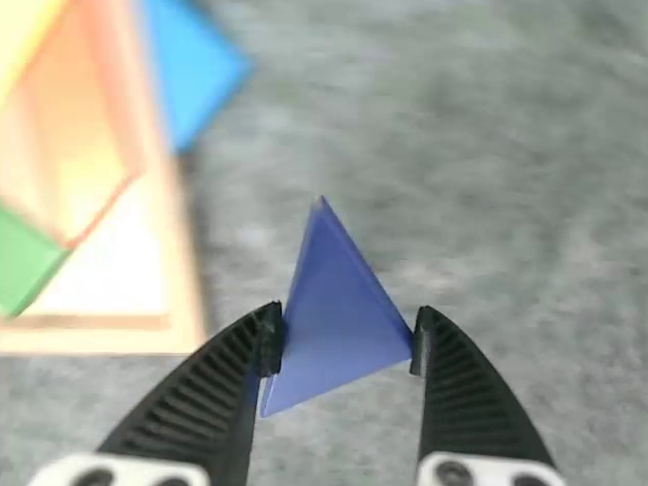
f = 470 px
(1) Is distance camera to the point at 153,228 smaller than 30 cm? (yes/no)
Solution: Yes.
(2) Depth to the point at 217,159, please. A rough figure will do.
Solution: Somewhere near 14 cm.
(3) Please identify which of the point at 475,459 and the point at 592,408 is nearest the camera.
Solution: The point at 475,459.
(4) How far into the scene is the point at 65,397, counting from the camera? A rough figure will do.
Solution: The camera is 17 cm from the point at 65,397.
